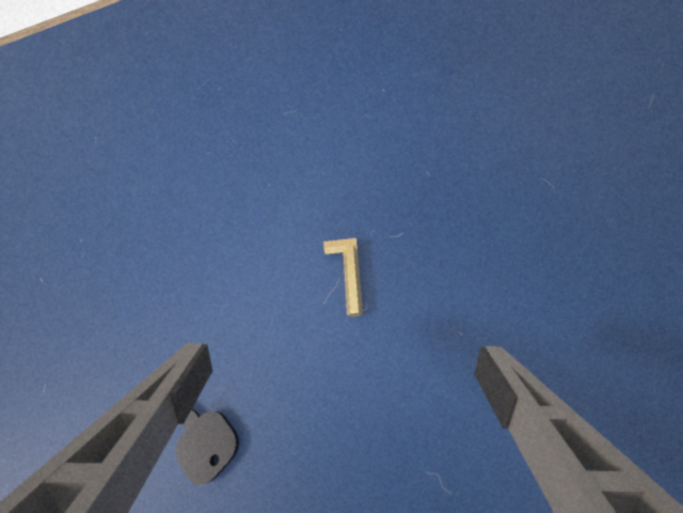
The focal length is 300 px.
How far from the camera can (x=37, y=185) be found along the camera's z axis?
0.22 metres

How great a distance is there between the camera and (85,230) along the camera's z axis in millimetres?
189

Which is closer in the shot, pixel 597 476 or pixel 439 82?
pixel 597 476

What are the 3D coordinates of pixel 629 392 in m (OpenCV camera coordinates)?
(0.109, 0.051, 0.112)

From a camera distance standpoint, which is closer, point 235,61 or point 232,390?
point 232,390

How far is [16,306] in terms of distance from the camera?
0.17 m

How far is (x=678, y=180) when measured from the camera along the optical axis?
0.501 ft

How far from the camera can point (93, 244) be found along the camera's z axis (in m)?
0.18

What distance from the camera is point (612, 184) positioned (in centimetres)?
15.6

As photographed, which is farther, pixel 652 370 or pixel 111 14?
pixel 111 14

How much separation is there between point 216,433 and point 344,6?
1.179ft

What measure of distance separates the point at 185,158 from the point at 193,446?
17.9 centimetres

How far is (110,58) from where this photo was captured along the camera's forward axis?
0.980 feet

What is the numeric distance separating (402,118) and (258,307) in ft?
0.51

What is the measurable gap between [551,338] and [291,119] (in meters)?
0.20

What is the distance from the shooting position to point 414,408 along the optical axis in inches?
4.67

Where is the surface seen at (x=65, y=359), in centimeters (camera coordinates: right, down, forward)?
(-13.7, 5.1, 14.8)
